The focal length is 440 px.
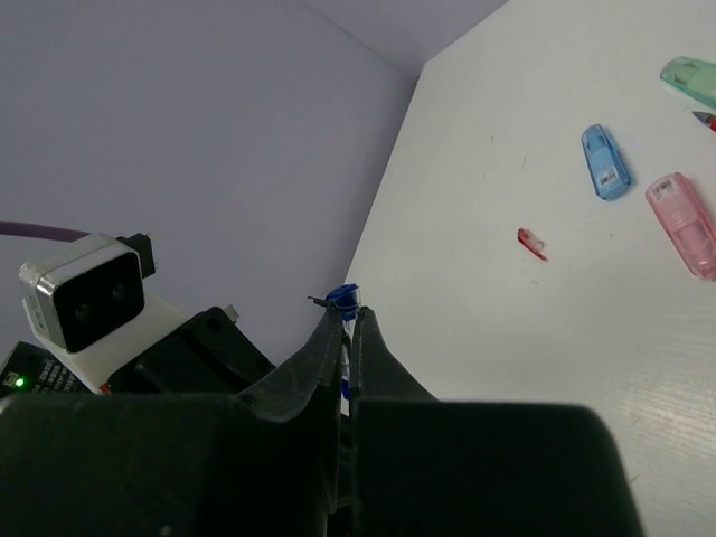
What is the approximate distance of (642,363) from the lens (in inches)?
11.42

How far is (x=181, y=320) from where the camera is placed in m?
0.226

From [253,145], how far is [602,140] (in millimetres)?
578

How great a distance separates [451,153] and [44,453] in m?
0.642

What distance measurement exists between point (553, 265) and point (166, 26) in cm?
71.8

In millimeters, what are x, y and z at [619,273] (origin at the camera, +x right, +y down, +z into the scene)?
(191, 6, 330)

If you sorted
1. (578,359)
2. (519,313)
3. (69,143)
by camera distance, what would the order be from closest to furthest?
(578,359), (519,313), (69,143)

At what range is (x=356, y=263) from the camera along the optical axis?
0.777 m

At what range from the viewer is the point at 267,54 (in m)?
0.794

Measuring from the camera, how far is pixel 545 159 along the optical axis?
1.483ft

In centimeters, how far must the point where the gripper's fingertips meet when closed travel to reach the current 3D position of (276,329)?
66.1

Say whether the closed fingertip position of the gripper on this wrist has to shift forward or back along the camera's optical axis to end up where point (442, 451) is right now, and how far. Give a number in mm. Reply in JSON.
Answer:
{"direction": "back", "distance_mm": 118}

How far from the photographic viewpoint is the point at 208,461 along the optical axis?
32 millimetres

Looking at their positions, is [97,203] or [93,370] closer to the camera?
[93,370]

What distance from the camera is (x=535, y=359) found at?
1.203ft

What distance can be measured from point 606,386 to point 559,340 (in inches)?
2.16

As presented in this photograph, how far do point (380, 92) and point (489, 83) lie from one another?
332 millimetres

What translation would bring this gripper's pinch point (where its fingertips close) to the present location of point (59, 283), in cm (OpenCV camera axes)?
(-12.0, -1.2, 2.9)

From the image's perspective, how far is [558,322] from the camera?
36.1cm

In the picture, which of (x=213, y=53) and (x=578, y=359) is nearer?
(x=578, y=359)

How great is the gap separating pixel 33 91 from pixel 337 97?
0.487 meters

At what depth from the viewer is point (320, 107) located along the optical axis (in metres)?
0.836

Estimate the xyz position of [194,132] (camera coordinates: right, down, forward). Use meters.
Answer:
(-0.292, -0.223, 0.733)

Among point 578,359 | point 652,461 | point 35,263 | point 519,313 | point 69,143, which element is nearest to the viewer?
point 35,263

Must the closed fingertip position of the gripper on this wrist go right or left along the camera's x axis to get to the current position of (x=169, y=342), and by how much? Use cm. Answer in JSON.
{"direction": "left", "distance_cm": 8.7}

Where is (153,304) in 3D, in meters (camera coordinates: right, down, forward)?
(-0.110, 0.020, 0.224)
